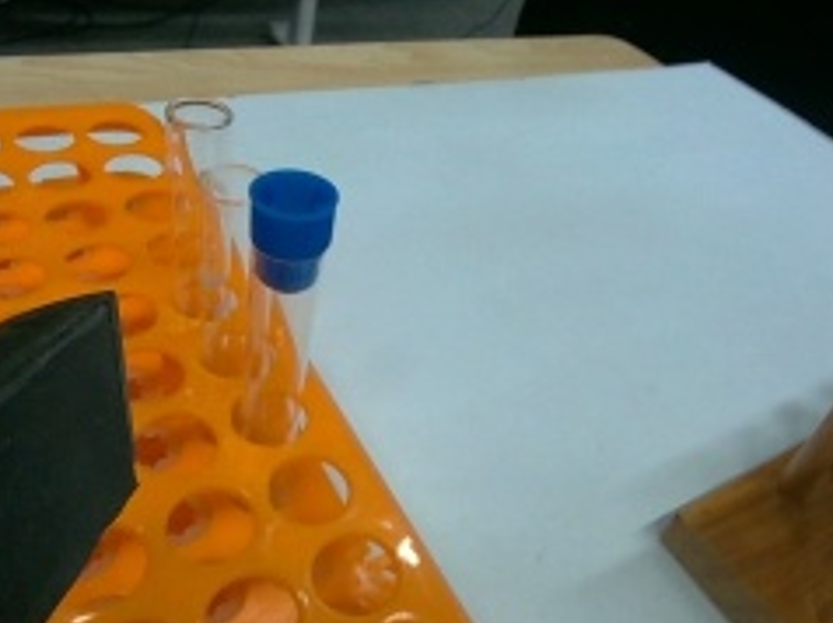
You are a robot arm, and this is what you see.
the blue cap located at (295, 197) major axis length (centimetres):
2.3
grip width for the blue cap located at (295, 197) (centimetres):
1.4
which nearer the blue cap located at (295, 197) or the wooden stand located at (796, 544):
blue cap
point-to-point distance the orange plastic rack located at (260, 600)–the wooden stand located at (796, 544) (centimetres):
16.8
